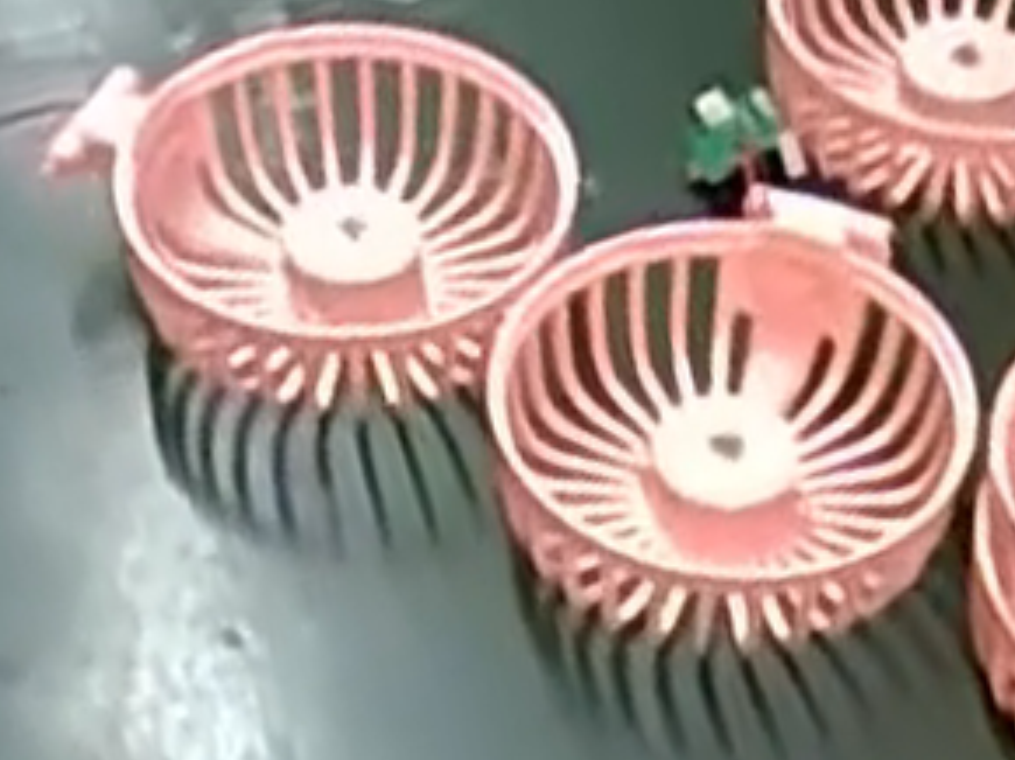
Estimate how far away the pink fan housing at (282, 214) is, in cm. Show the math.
Endpoints: (47, 161), (578, 161)
Actual size ≈ 10.9 cm
Size in pixels = 578 − 47 = 531 px
Focal length ≈ 2510 px
Depth = focal length × actual size ÷ size in pixels = 2510 × 10.9 ÷ 531 = 51.5 cm
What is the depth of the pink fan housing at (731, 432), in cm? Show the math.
Endpoints: (483, 410), (981, 410)
Actual size ≈ 9.6 cm
Size in pixels = 981 − 483 = 498 px
Depth = focal length × actual size ÷ size in pixels = 2510 × 9.6 ÷ 498 = 48.4 cm
